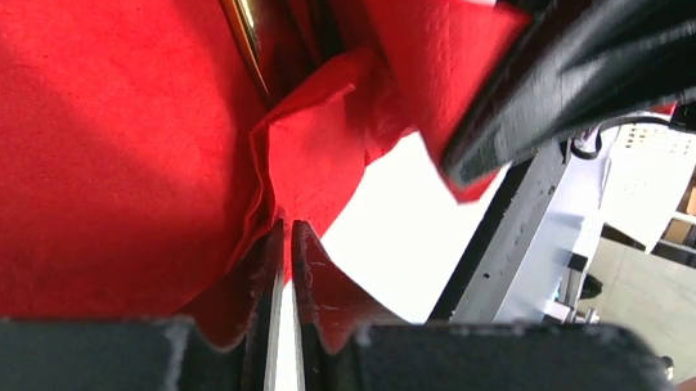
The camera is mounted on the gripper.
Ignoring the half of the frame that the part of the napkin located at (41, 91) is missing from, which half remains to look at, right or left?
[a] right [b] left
[b]

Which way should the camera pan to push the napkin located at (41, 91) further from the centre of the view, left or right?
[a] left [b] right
[b]

